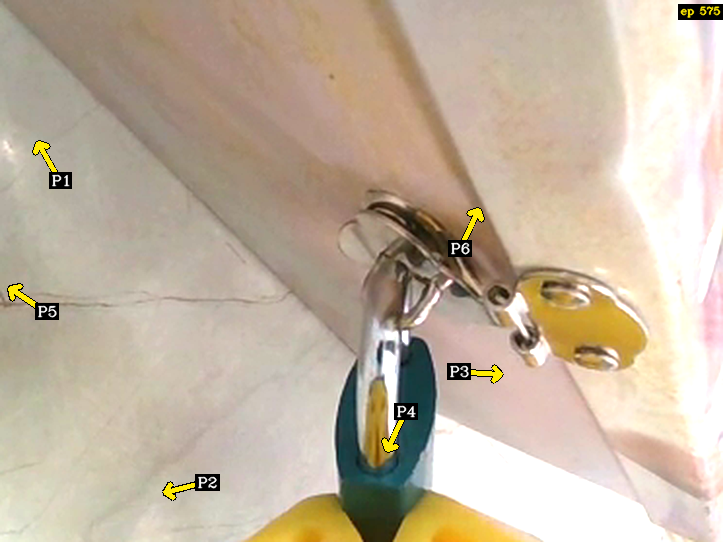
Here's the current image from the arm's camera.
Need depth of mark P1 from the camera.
10.8 cm
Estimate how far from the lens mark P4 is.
8.4 cm
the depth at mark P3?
12.5 cm
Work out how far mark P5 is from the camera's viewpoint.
11.1 cm
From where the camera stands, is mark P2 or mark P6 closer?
mark P6
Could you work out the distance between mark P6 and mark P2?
10.2 cm
